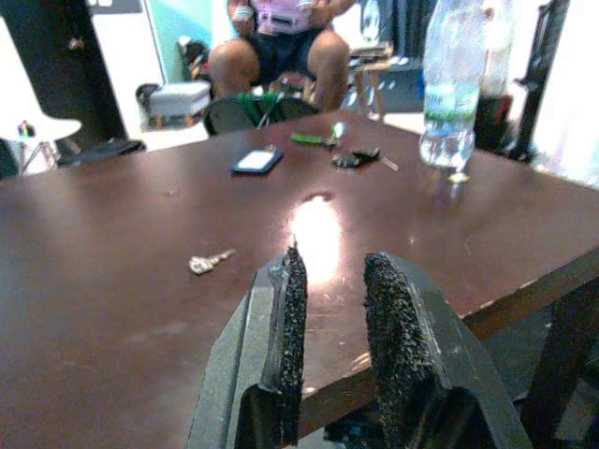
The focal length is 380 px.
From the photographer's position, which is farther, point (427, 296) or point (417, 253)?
point (417, 253)

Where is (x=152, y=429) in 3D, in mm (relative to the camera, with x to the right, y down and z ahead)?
(-83, 117, 209)

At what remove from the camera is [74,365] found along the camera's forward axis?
0.263 meters

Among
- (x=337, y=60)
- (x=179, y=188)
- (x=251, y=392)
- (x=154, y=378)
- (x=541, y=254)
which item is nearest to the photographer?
(x=251, y=392)

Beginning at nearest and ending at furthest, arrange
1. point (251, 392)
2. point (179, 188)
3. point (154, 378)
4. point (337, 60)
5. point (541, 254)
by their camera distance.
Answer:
point (251, 392) → point (154, 378) → point (541, 254) → point (179, 188) → point (337, 60)

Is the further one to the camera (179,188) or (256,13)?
(256,13)

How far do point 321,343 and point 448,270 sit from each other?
0.127 m

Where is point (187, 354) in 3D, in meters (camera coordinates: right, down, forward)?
(-0.078, 0.094, 0.260)

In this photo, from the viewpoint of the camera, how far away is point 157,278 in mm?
355

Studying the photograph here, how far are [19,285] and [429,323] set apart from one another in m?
0.430

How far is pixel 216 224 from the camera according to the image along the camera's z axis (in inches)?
17.66

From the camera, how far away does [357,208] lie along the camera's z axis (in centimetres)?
44.2

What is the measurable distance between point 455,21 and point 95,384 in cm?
50.8

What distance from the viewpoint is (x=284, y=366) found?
0.070m

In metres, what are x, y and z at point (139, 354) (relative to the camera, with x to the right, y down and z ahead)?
(-0.113, 0.096, 0.265)

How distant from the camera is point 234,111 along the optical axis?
105.8cm

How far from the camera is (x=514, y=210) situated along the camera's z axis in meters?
0.391

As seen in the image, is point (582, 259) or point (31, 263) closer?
point (582, 259)

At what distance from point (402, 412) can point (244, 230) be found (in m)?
0.363

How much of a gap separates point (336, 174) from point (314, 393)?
37.4cm

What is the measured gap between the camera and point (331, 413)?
0.792 feet

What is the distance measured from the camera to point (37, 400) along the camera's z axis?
238 mm

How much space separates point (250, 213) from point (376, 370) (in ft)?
1.258
